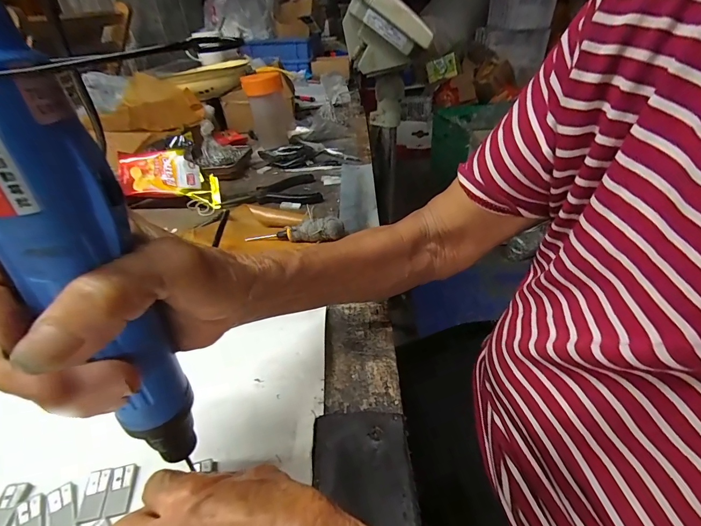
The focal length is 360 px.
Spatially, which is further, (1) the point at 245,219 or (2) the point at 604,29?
(1) the point at 245,219

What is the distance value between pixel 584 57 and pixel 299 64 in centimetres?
151.1

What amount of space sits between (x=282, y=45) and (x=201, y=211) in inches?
54.01

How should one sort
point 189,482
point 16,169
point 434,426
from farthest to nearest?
point 434,426 → point 189,482 → point 16,169

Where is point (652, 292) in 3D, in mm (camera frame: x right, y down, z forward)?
(148, 14, 177)

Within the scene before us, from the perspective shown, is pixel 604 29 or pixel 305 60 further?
pixel 305 60

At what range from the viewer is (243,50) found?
1.503 metres

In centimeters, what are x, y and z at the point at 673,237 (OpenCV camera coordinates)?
(15.0, -1.2, 16.8)

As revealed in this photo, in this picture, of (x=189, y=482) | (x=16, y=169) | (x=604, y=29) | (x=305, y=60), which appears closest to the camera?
(x=16, y=169)

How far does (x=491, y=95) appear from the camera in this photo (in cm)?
246.9

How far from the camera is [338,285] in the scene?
25.5cm

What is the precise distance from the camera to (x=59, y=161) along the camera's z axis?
10.4 centimetres

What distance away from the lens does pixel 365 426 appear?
0.239m

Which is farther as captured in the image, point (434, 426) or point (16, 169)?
point (434, 426)

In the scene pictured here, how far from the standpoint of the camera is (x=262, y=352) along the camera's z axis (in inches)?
11.62

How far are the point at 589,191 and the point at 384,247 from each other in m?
0.136

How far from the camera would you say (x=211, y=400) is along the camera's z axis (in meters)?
0.269

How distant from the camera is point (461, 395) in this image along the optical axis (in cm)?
55.5

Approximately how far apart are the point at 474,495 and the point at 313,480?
1.254ft

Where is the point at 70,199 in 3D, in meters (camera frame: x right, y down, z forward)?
(-0.086, -0.019, 0.111)

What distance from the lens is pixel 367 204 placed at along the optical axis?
52.2cm

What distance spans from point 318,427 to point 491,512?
1.255ft

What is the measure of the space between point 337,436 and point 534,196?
0.207 m
